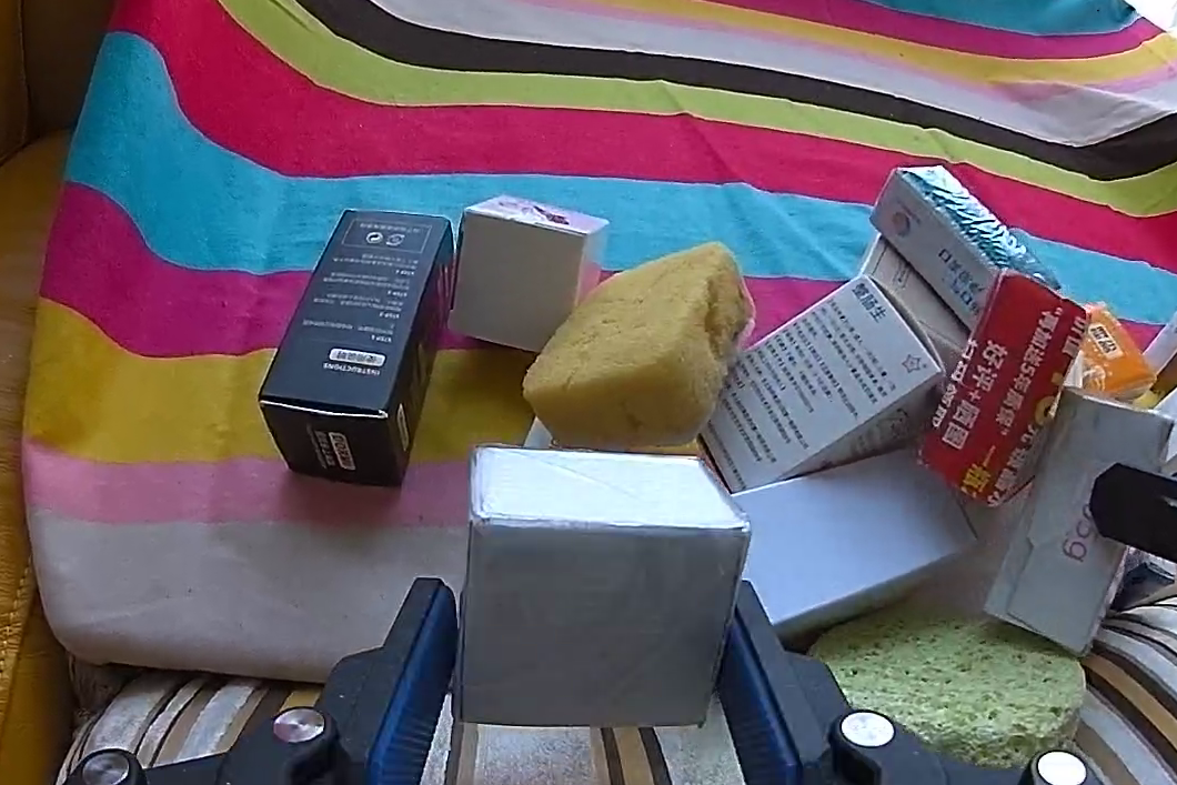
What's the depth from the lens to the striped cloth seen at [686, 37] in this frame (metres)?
0.423
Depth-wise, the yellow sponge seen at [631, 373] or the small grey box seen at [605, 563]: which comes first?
small grey box
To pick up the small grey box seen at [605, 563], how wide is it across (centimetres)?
4.1
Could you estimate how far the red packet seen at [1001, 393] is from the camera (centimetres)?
14.5
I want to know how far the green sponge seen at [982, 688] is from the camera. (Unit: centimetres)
13.4
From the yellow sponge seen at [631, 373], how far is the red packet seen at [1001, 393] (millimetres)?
93
